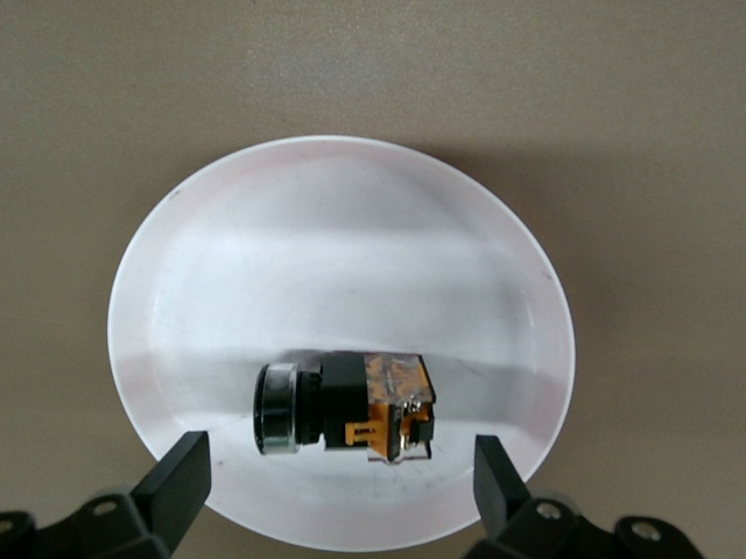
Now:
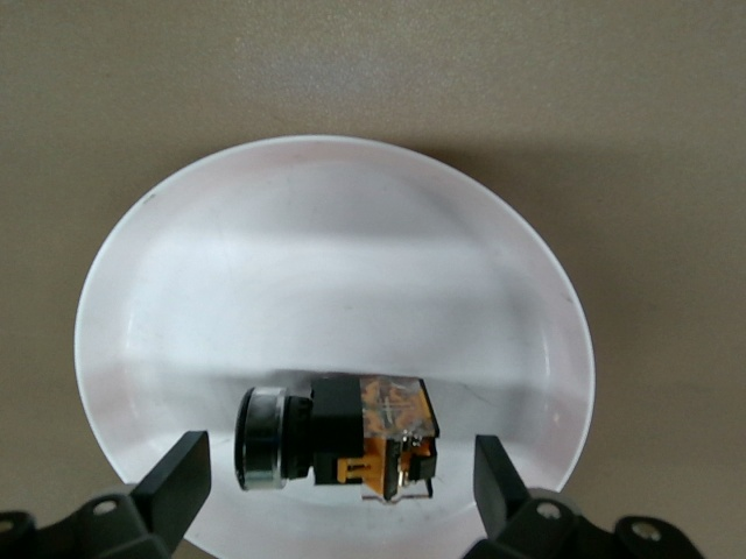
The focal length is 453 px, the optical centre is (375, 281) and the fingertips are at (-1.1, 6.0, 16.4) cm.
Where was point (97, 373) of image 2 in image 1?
[127, 355]
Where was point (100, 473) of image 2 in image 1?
[131, 445]
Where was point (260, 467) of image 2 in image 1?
[276, 433]
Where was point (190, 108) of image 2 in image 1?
[208, 114]
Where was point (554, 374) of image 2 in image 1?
[539, 348]
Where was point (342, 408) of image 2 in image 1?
[348, 380]
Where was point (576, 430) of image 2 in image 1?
[559, 399]
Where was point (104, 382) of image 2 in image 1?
[133, 364]
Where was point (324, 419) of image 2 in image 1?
[333, 389]
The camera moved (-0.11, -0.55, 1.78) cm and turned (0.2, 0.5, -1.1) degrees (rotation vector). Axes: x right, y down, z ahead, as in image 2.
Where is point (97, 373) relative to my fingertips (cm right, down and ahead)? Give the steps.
Match in image 1: (127, 355)
Lens distortion: small
Without the rotation = (127, 355) rotated by (-0.2, -0.5, 1.1) degrees = (120, 352)
Shift in x = 120 − 97 = 23 px
Pixels from centre = 120 − 375 = -255 px
Depth = (focal length × move right − pixels from centre × move ahead) ÷ shift = (453 × (-0.11) − (-255) × 1.78) ÷ 23 = (-49.83 − (-453.9)) ÷ 23 = 404.07 ÷ 23 = 17.6 cm
Right of the camera ≈ -11.0 cm
Down from the camera ≈ 3.6 cm
From the fingertips = (right, down, depth) − fingertips = (-11.0, 3.6, 17.6) − (-1.1, 6.0, 16.4) = (-9.9, -2.4, 1.2) cm
Between the fingers? no
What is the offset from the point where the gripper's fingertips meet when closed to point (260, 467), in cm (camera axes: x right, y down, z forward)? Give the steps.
Match in image 1: (276, 433)
Lens distortion: small
Without the rotation = (276, 433) rotated by (-0.2, -0.5, 1.1) degrees = (269, 433)
Shift in y = 433 − 467 = -34 px
Pixels from centre = 433 − 281 = 152 px
Depth = (focal length × move down − pixels from centre × move ahead) ÷ shift = (453 × (-0.55) − 152 × 1.78) ÷ (-34) = (-249.15 − 270.56) ÷ (-34) = -519.71 ÷ (-34) = 15.3 cm
Right of the camera = (x − centre x) × depth ÷ focal length = (260 − 375) × 15.3 ÷ 453 = -3.9 cm
Down from the camera = (y − centre y) × depth ÷ focal length = (467 − 281) × 15.3 ÷ 453 = 6.3 cm
From the fingertips = (right, down, depth) − fingertips = (-3.9, 6.3, 15.3) − (-1.1, 6.0, 16.4) = (-2.8, 0.3, -1.1) cm
Between the fingers? maybe
